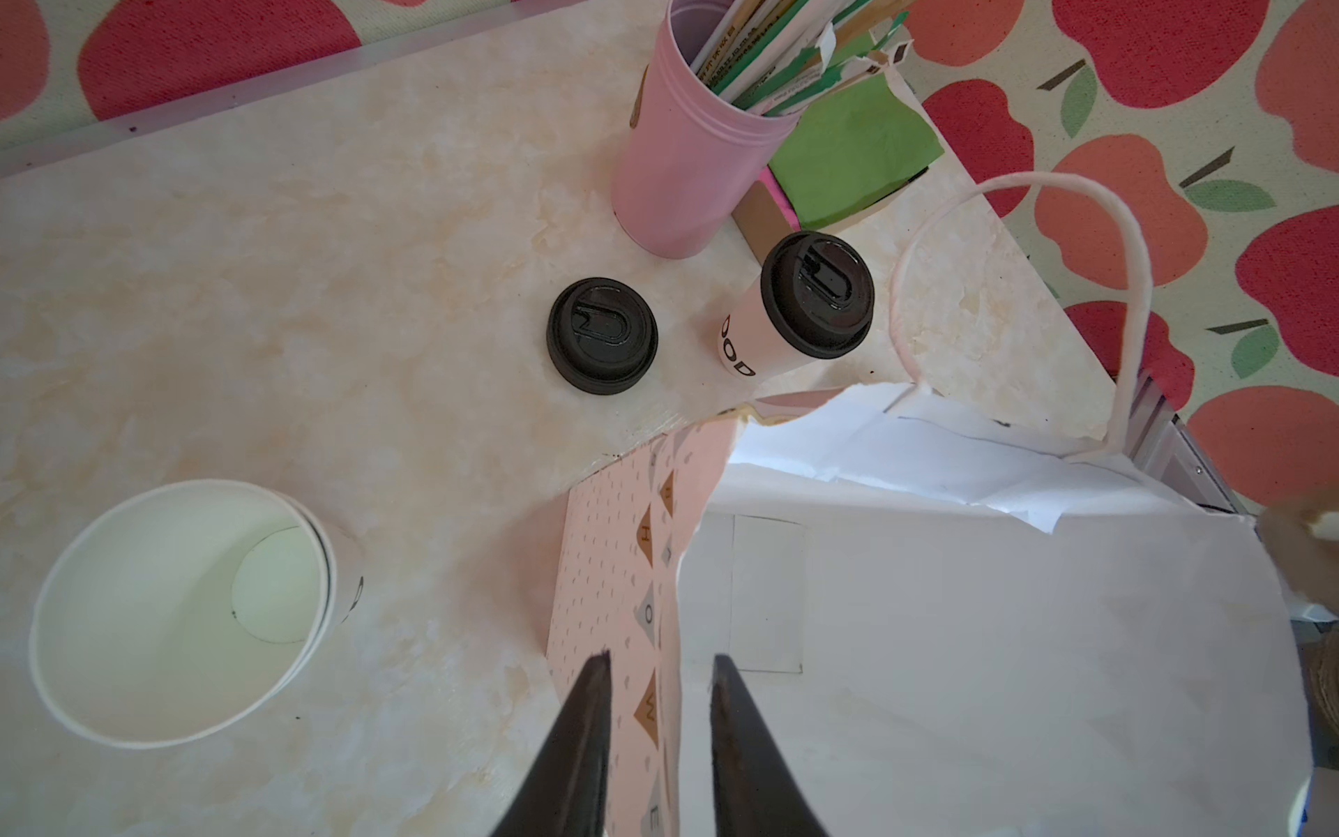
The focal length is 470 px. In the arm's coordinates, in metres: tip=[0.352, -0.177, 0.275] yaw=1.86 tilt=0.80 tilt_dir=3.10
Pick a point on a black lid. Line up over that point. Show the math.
Black lid: pixel (602, 323)
Going straight down, the gripper lands at: (545, 587)
Error right in the image ≈ 0.030 m
Error up in the image ≈ 0.182 m
Image right, in the arm's axes = (cos(yaw), sin(yaw)) = (cos(1.86), sin(1.86)) = (-0.285, 0.958)
Image up, in the arm's axes = (-sin(yaw), cos(yaw)) = (-0.958, -0.285)
Move = error right × image right + error up × image up = 0.030 × (-0.285, 0.958) + 0.182 × (-0.958, -0.285) = (-0.183, -0.023) m
Goal = tip + move = (0.352, -0.177) + (-0.183, -0.023) = (0.169, -0.200) m
Length of the move = √((-0.183)² + (-0.023)²) = 0.184 m
Lined up before moving (within 0.02 m)? 0.184 ≥ 0.02, so no
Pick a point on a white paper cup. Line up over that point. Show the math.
White paper cup: pixel (150, 660)
Going straight down, the gripper lands at: (545, 587)
Error right in the image ≈ -0.169 m
Error up in the image ≈ -0.018 m
Image right, in the arm's axes = (cos(yaw), sin(yaw)) = (cos(1.86), sin(1.86)) = (-0.285, 0.958)
Image up, in the arm's axes = (-sin(yaw), cos(yaw)) = (-0.958, -0.285)
Move = error right × image right + error up × image up = -0.169 × (-0.285, 0.958) + (-0.018) × (-0.958, -0.285) = (0.065, -0.157) m
Goal = tip + move = (0.352, -0.177) + (0.065, -0.157) = (0.417, -0.334) m
Length of the move = √(0.065² + (-0.157)²) = 0.170 m
Lined up before moving (within 0.02 m)? 0.170 ≥ 0.02, so no
